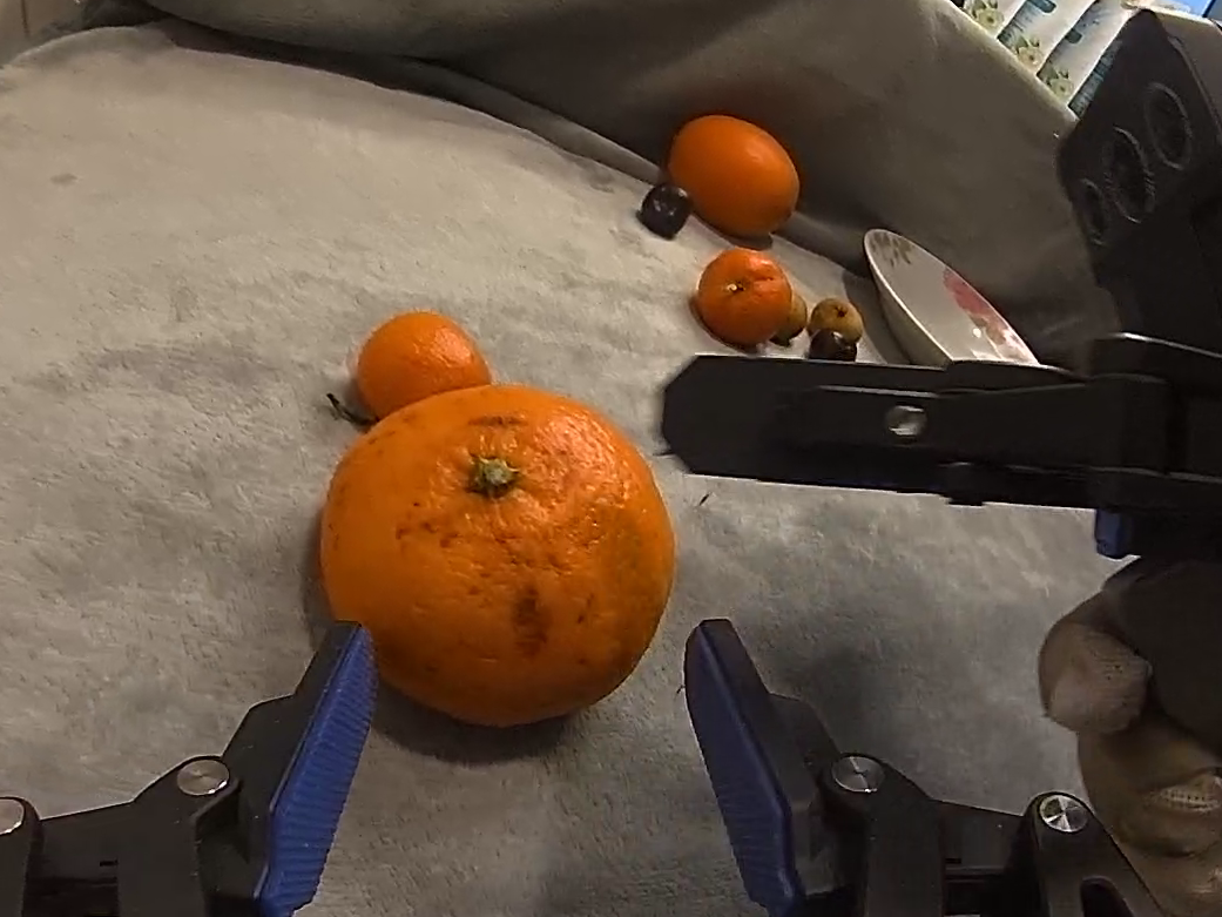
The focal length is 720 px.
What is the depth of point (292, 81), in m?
0.302
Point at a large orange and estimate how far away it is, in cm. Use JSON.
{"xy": [493, 525], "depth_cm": 12.4}
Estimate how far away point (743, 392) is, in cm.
10.5
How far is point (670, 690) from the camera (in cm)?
17.0
